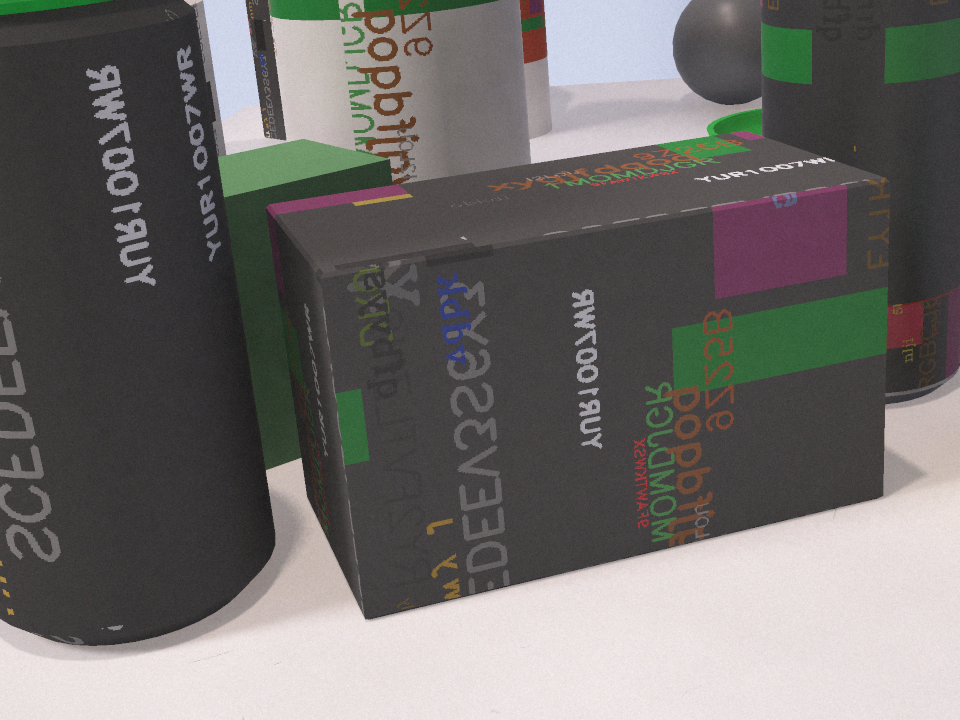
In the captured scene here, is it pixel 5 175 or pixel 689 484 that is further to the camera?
pixel 689 484

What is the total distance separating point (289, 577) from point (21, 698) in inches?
2.47

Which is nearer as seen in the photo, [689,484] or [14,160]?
[14,160]

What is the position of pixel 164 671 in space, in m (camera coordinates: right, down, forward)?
(-0.063, 0.063, 0.275)

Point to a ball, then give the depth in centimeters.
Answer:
(720, 49), 73.5 centimeters

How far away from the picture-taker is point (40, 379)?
0.850 ft

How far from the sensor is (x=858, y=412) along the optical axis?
1.011 ft

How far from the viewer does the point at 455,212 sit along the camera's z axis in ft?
0.97

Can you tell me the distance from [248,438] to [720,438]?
0.334ft

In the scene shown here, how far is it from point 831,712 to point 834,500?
78 millimetres

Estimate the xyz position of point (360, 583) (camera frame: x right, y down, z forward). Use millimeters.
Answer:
(-25, 46, 283)

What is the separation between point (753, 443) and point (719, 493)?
0.044 feet

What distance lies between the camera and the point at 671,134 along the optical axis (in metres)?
0.71

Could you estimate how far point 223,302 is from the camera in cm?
27.9

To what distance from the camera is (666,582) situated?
291mm

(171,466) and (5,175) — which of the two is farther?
(171,466)

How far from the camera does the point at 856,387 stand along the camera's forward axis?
306mm

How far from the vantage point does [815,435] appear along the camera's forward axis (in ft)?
1.01
